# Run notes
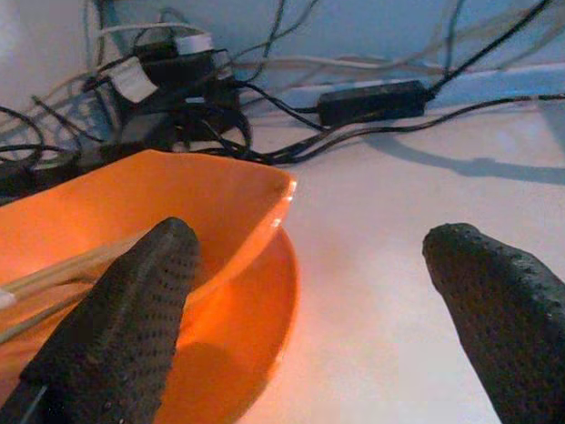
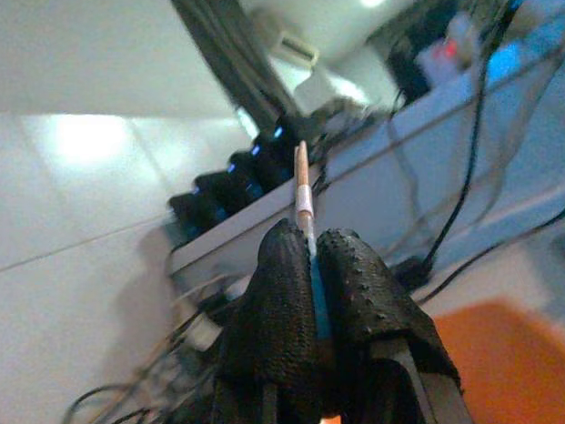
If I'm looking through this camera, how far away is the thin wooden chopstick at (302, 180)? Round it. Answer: I'd estimate 14 centimeters.
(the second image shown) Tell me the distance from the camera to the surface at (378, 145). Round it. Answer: The surface at (378, 145) sits about 52 centimeters away.
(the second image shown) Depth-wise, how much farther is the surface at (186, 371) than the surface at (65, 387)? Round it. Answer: Just about 13 centimeters.
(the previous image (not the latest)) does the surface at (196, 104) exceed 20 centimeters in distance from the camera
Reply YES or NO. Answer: YES
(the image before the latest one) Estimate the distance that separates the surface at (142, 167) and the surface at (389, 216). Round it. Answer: It's about 19 centimeters.
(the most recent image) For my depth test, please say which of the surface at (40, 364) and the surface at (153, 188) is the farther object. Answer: Probably the surface at (153, 188).
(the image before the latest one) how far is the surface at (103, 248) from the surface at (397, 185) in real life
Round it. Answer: Approximately 23 centimeters.
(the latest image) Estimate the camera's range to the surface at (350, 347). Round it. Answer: I'd estimate 6 centimeters.
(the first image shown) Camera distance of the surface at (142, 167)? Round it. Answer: It's roughly 27 centimeters from the lens.
